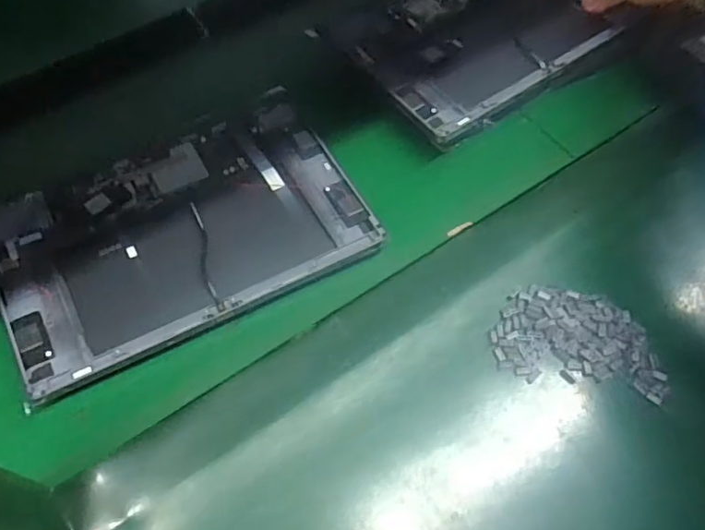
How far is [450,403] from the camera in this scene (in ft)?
1.10

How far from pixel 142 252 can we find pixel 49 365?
0.10 meters

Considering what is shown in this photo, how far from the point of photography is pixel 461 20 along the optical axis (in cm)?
51.1

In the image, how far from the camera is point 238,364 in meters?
0.35

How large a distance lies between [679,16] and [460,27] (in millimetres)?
175

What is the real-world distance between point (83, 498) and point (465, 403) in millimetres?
232

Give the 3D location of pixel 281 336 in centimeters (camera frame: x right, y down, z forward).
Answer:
(-4.8, 4.9, 36.3)

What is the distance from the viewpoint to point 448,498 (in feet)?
1.00

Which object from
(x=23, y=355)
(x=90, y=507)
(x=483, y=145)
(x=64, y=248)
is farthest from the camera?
(x=483, y=145)

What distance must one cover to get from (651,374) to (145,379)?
12.97 inches

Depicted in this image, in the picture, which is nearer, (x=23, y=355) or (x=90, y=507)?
(x=90, y=507)

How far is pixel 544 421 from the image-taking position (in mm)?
336

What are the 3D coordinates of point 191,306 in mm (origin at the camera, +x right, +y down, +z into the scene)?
(-109, 29, 362)

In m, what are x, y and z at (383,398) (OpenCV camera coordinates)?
(0.019, 0.084, 0.331)

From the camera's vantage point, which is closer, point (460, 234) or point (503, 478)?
point (503, 478)

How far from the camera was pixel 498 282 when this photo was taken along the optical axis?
38.7cm

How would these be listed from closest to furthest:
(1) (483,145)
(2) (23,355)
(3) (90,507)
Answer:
(3) (90,507) → (2) (23,355) → (1) (483,145)

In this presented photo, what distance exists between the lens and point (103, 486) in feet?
0.95

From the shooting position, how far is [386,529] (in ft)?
0.97

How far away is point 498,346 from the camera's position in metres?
0.36

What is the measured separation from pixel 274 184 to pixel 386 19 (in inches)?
7.67

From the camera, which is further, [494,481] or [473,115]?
[473,115]

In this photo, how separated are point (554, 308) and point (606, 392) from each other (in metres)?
0.06
